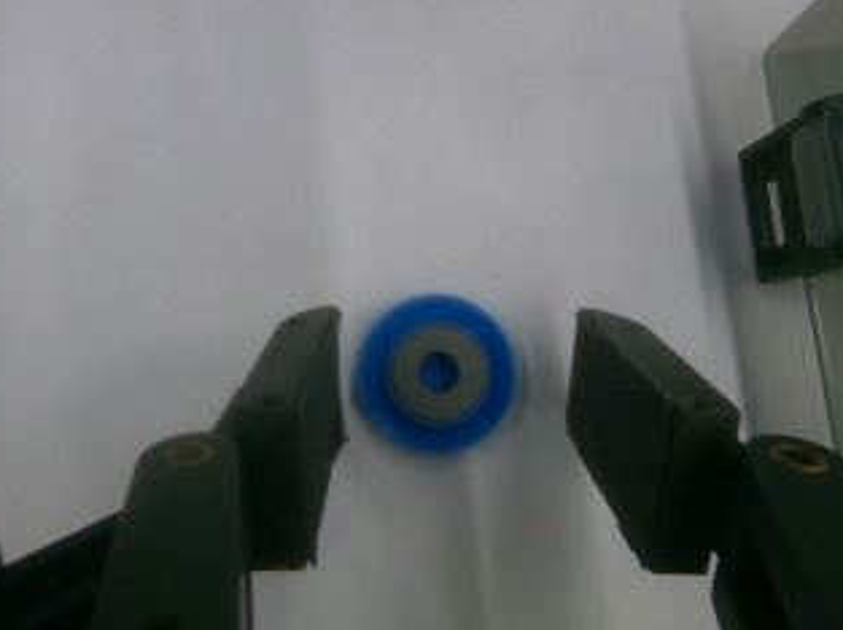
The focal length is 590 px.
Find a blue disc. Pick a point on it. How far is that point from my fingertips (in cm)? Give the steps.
Where the fingertips would meet: pixel (449, 346), depth ~ 11.2 cm
Blue disc: pixel (434, 407), depth ~ 10.6 cm
Ahead = object depth - fingertip depth = 10.6 - 11.2 = -0.6 cm
Right of the fingertips ~ -0.3 cm
Down from the fingertips ~ 1.1 cm
Straight-line distance = sqrt(ahead**2 + right**2 + down**2) = sqrt((-0.6)**2 + (-0.3)**2 + 1.1**2) = 1.3 cm
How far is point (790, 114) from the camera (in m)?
0.115
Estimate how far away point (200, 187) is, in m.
0.119
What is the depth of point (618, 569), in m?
0.111
